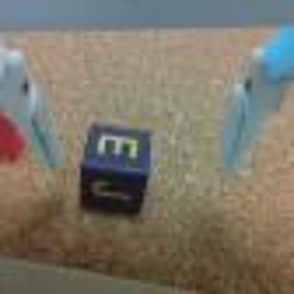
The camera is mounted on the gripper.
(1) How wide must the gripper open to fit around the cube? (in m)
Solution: 0.033 m
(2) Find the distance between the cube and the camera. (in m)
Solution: 0.186 m
